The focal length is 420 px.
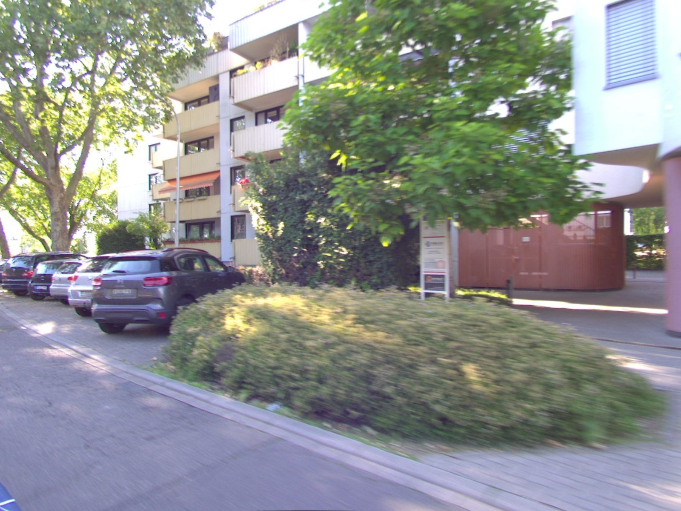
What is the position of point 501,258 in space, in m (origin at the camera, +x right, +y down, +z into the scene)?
(5.60, 0.11, 15.38)

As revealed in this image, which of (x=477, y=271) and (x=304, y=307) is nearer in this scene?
(x=304, y=307)

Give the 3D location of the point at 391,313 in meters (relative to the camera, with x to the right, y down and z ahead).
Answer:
(0.58, 0.66, 5.01)

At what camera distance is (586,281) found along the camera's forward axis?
1405 centimetres

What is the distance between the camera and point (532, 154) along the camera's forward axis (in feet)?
32.0

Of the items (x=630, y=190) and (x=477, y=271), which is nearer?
(x=630, y=190)

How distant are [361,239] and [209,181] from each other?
54.3 feet

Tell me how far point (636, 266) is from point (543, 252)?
605 centimetres

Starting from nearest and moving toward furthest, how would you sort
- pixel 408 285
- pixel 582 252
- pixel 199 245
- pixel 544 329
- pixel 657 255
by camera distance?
pixel 544 329, pixel 408 285, pixel 582 252, pixel 657 255, pixel 199 245

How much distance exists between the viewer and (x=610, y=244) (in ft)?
46.3

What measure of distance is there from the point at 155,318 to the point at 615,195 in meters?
13.1

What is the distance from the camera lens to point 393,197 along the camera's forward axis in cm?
835

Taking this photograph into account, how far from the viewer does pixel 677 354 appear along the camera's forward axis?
22.0ft

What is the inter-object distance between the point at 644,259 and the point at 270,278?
19.3 meters

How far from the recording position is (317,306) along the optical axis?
5.66 meters

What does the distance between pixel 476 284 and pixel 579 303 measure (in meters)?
3.92

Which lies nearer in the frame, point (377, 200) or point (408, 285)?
point (377, 200)

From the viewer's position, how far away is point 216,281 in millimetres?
9398

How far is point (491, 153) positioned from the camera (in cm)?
709

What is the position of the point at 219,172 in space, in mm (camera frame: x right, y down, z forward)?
(-7257, -4810, 24878)

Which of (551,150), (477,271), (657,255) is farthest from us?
(657,255)

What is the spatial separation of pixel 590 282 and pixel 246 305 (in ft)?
39.3

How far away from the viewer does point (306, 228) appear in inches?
518
